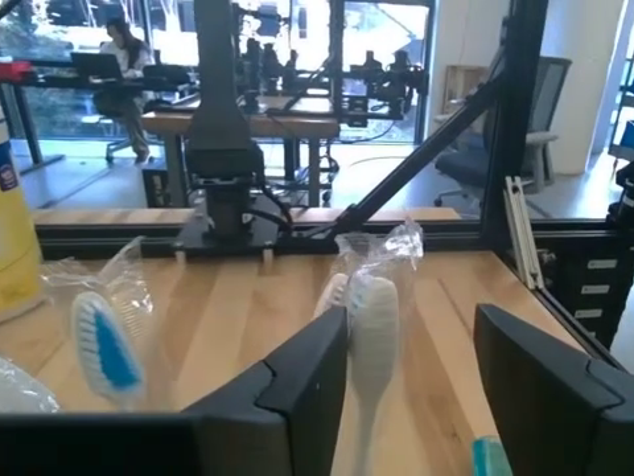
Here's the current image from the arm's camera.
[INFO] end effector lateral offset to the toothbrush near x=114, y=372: 8.5 centimetres to the left
